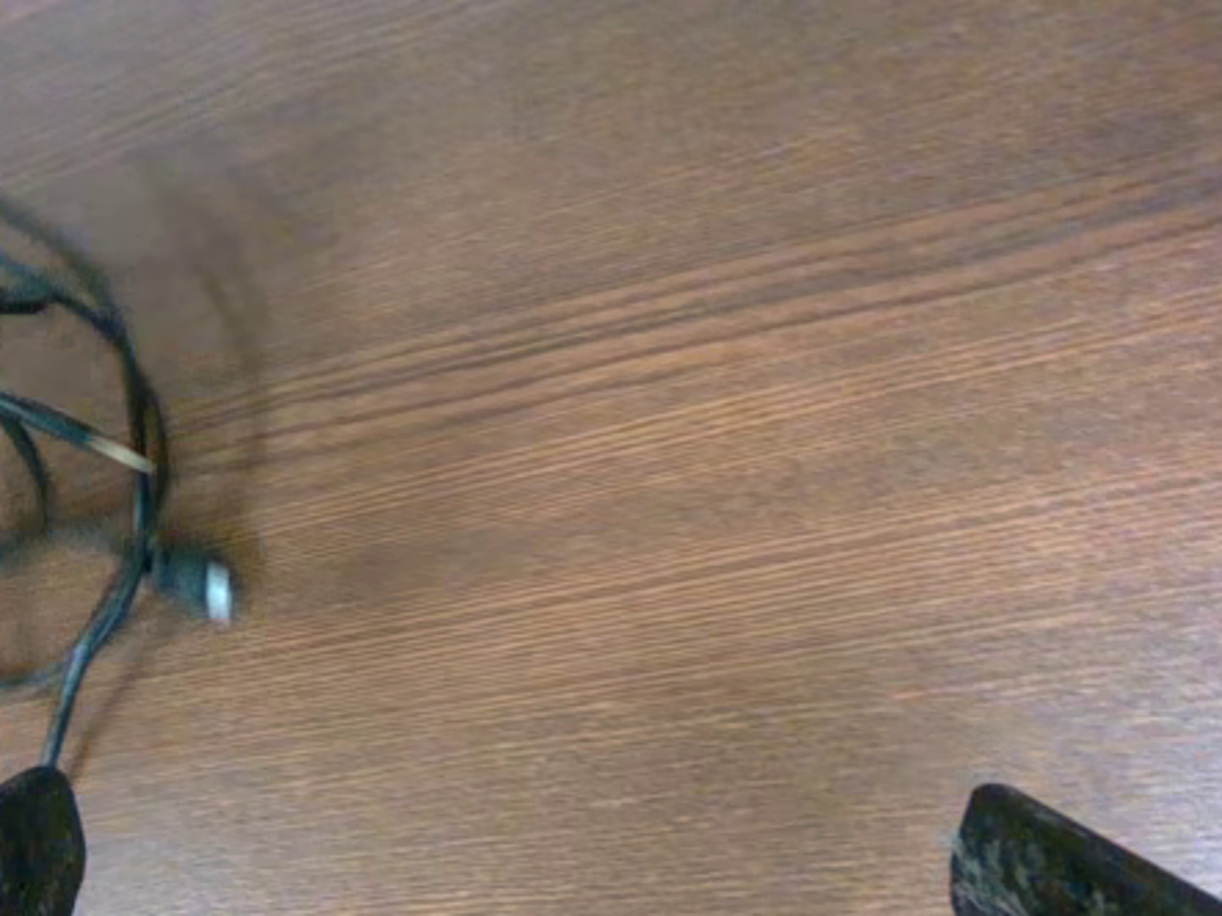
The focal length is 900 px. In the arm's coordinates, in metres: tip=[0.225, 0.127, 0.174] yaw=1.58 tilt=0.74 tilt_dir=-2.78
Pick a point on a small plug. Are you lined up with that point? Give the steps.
Small plug: pixel (191, 575)
Going straight down, the gripper lands at: (712, 766)
Error right in the picture ≈ -0.189 m
Error up in the picture ≈ 0.065 m
Picture right, in the arm's axes = (cos(yaw), sin(yaw)) = (cos(1.58), sin(1.58)) = (-0.009, 1.000)
Picture up, in the arm's axes = (-sin(yaw), cos(yaw)) = (-1.000, -0.009)
Move = error right · picture right + error up · picture up = -0.189 · (-0.009, 1.000) + 0.065 · (-1.000, -0.009) = (-0.063, -0.190) m
Target = tip + move = (0.225, 0.127) + (-0.063, -0.190) = (0.162, -0.063) m
Distance to move = √((-0.063)² + (-0.190)²) = 0.200 m
Lined up (within 0.02 m)? 0.200 ≥ 0.02, so no
